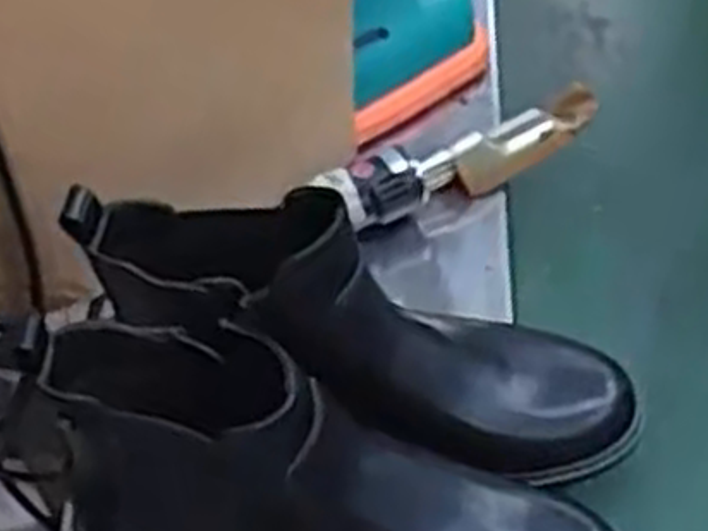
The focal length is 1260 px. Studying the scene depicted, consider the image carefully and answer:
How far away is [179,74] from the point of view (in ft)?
2.440

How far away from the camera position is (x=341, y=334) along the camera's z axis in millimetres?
552

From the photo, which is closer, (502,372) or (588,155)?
(502,372)

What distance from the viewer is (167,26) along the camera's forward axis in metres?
0.722

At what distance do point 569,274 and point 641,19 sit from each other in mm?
232

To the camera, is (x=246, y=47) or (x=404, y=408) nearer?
(x=404, y=408)

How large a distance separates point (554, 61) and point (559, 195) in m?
0.119

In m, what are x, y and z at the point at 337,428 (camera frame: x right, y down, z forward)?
(-0.007, 0.072, 0.549)

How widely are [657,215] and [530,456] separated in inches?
10.86

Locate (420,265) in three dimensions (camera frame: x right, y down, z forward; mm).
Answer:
(40, 0, 763)

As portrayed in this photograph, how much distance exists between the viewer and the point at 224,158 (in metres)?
0.777

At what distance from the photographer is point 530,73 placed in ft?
2.977

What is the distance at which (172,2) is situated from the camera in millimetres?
708

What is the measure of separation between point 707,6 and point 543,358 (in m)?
0.395

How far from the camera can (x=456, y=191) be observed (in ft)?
2.463

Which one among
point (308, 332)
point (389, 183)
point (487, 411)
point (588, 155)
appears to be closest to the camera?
point (308, 332)

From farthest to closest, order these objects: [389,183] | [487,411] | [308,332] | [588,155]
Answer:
[588,155] > [389,183] > [487,411] > [308,332]

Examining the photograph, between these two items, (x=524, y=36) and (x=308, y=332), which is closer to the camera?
(x=308, y=332)

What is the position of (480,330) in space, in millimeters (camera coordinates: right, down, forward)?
(64, 33, 636)

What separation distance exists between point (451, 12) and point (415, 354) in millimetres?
294

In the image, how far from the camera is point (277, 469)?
541mm

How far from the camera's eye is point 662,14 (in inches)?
35.73

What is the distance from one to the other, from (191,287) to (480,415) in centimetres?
15.2
